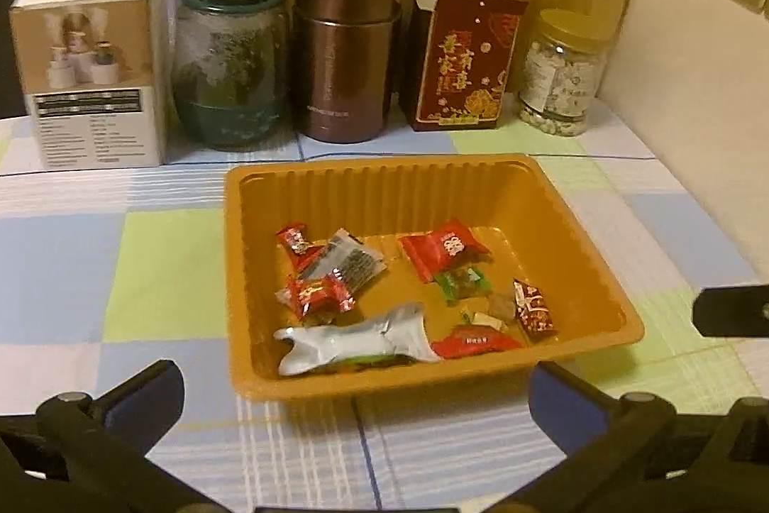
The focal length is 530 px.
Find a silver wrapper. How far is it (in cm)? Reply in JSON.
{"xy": [350, 345], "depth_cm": 34.8}
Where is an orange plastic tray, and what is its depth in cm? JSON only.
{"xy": [583, 241], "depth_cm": 38.3}
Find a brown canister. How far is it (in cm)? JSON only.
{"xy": [345, 42], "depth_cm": 49.2}
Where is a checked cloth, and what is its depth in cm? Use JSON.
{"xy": [38, 284], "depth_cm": 37.7}
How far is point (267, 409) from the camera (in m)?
0.331
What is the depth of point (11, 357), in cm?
32.3
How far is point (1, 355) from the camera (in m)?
0.323
